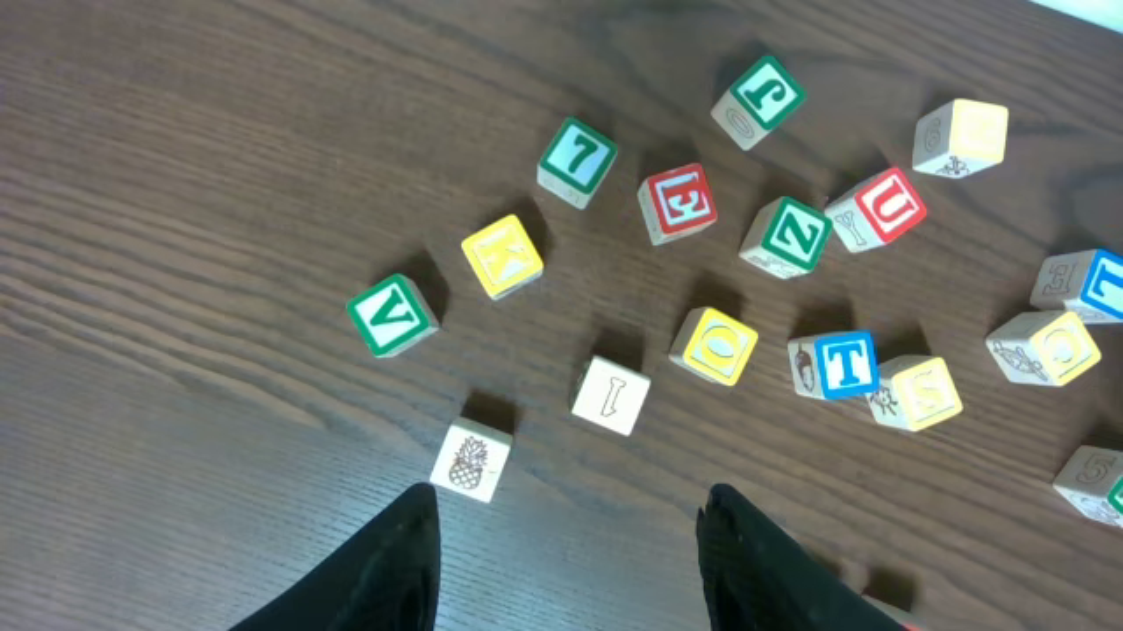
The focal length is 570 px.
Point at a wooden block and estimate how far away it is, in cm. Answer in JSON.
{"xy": [579, 156], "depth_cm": 27.7}
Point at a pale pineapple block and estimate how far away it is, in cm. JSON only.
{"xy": [474, 454], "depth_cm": 26.7}
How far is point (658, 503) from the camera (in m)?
0.30
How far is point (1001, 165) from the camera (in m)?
0.32
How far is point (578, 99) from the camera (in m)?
0.31
